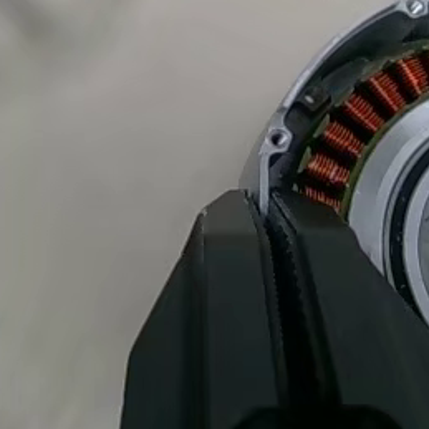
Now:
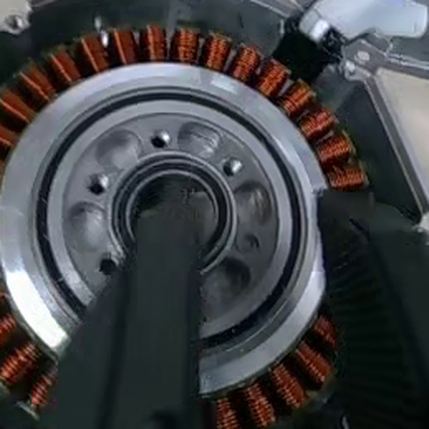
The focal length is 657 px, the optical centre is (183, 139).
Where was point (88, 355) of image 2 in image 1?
on the gripper
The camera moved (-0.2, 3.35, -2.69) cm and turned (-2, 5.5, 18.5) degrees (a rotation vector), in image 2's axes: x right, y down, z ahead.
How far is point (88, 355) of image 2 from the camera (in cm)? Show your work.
Same point in image 1: it moves with the camera, so can't triangulate
Depth by eye: about 6.5 cm
